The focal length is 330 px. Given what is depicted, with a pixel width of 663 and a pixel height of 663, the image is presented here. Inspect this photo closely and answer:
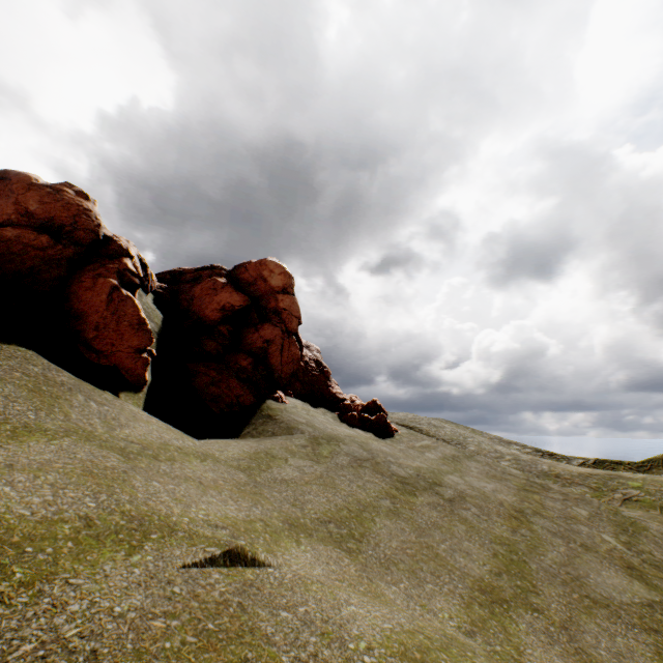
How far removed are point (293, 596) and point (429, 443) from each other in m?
14.7

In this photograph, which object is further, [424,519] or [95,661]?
[424,519]

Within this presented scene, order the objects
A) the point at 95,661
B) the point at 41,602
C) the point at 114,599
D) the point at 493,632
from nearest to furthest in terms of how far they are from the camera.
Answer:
the point at 95,661, the point at 41,602, the point at 114,599, the point at 493,632

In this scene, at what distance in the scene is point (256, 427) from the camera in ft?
43.6

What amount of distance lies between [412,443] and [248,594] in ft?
46.1

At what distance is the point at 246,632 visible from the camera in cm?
335

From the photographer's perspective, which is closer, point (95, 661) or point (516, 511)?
point (95, 661)

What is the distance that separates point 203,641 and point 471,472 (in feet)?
47.0

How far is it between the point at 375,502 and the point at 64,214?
12336mm

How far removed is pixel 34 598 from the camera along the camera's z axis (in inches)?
112

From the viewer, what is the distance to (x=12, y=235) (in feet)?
28.6

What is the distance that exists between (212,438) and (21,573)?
885cm

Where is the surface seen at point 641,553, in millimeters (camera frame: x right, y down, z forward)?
(10325, 7394, 11031)

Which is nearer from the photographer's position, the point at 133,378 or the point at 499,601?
the point at 499,601

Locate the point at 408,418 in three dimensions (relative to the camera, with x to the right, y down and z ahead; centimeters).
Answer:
(1031, 1155, 4428)

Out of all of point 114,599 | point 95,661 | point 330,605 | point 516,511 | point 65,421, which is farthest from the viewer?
point 516,511

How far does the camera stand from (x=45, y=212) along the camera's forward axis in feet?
30.9

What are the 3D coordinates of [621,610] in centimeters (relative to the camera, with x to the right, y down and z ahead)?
(702, 677, 804)

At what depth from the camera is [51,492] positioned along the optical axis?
4.23m

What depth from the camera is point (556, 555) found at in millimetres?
9734

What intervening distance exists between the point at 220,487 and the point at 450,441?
3486cm

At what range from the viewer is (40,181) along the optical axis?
10039 mm

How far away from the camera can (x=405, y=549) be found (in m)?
7.63
